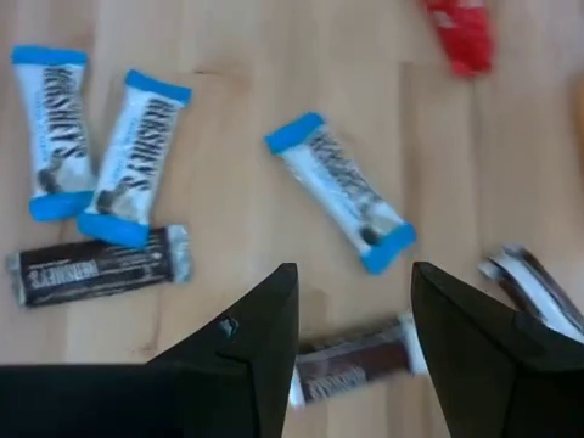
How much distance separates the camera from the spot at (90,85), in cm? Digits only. 23.1
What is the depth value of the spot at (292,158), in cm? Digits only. 21.7
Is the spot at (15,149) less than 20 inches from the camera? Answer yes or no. yes
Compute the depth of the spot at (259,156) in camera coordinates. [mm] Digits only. 225
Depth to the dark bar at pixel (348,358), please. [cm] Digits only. 20.0
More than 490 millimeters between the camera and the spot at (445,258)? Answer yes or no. no
